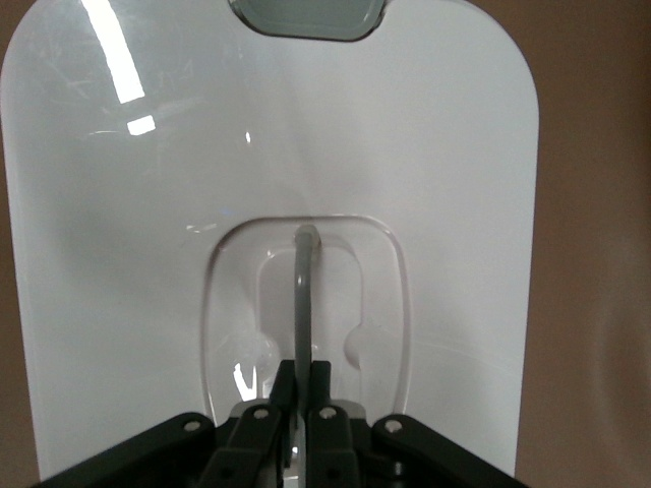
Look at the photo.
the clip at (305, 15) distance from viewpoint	18.7 cm
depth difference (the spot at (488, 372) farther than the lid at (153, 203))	3.9 cm
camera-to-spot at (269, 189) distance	19.5 cm
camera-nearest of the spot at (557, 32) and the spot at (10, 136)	the spot at (10, 136)
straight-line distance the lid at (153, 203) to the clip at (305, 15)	11.5 cm
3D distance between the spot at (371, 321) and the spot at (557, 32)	36.5 cm
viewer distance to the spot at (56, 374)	18.4 cm
